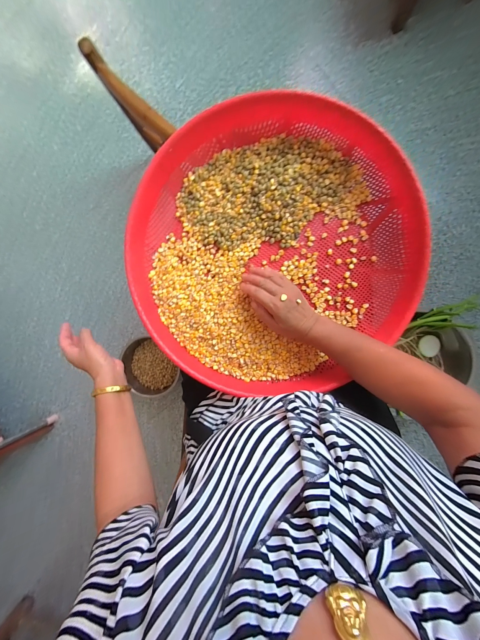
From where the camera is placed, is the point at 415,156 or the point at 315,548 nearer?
the point at 315,548

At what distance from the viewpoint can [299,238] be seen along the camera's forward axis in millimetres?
418

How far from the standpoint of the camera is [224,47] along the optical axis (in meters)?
0.798

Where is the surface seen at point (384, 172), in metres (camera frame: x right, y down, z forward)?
(0.232, -0.237, 0.373)

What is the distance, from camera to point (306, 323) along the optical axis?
37.3 cm

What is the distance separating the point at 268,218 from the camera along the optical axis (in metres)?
0.408

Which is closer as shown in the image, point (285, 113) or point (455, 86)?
point (285, 113)

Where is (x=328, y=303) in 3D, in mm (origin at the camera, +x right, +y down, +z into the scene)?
(161, -30, 421)

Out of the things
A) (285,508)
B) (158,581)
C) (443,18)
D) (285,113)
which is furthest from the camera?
(443,18)

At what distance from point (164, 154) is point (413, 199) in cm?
38.7

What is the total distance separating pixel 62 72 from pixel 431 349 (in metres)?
1.653

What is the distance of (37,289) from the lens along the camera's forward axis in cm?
90.7

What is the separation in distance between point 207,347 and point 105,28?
1231 millimetres

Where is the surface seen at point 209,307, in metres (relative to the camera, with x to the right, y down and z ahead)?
(-0.054, -0.023, 0.420)

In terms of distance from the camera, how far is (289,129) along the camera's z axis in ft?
1.288

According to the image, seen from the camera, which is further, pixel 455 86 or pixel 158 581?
pixel 455 86

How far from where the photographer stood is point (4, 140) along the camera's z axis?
869 mm

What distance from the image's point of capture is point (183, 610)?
14.8cm

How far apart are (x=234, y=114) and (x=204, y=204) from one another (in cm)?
14.0

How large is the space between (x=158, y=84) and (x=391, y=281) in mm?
1042

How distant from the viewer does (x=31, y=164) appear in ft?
2.869

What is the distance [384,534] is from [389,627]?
4.0 cm

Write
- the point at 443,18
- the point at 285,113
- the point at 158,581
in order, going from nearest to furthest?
the point at 158,581
the point at 285,113
the point at 443,18
